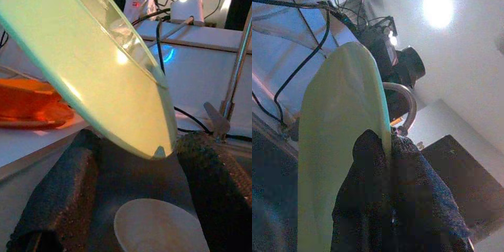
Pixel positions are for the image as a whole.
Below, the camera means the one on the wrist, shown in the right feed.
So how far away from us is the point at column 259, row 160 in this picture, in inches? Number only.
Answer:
19.2
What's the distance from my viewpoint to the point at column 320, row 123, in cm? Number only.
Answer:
19.2
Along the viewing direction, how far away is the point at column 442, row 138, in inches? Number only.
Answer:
29.4
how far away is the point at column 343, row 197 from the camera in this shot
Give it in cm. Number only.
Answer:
6.5
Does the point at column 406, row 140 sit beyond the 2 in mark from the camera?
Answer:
Yep.
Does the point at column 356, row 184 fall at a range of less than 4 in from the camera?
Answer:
Yep.
